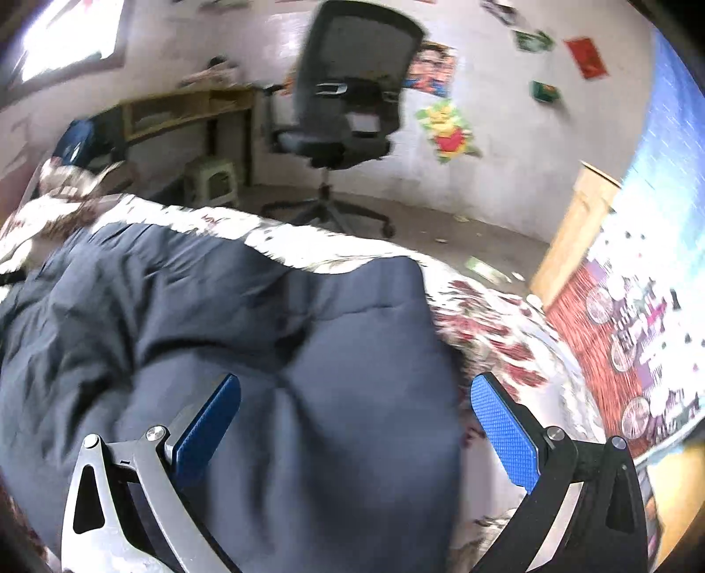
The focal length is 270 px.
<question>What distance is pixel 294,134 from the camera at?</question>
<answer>I'd say 79cm.</answer>
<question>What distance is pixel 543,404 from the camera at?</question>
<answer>I'd say 17cm.</answer>
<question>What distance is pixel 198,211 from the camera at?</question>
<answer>I'd say 40cm.</answer>
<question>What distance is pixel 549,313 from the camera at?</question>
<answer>I'd say 74cm.</answer>
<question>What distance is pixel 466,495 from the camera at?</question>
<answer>I'd say 14cm.</answer>
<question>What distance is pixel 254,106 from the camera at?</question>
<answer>I'd say 136cm.</answer>
